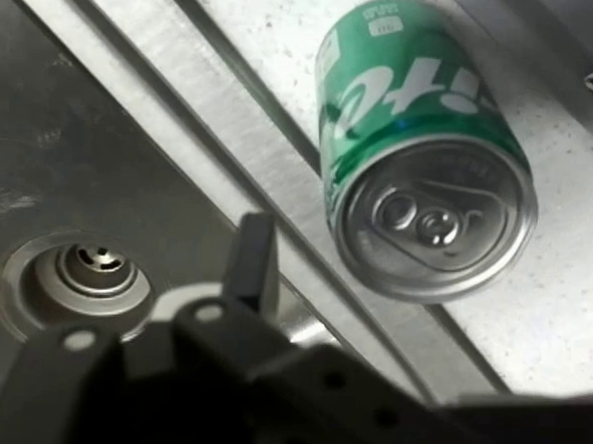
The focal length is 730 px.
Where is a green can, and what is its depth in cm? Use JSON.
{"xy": [425, 171], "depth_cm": 18.5}
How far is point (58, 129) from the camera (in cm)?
42.4
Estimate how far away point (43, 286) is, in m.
0.509
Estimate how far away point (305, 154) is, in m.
0.296
